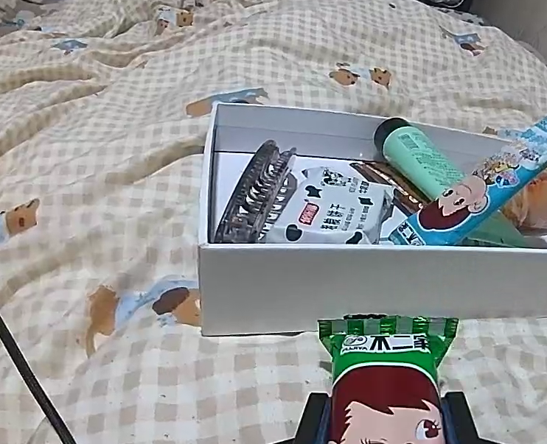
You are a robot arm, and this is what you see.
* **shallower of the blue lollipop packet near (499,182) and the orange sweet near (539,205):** blue lollipop packet
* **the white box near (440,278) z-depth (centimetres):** 16.4
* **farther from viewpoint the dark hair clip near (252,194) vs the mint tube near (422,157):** mint tube
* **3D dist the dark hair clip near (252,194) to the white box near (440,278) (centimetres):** 9.3
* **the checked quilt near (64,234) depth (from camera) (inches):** 9.6
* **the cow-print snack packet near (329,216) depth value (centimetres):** 21.9
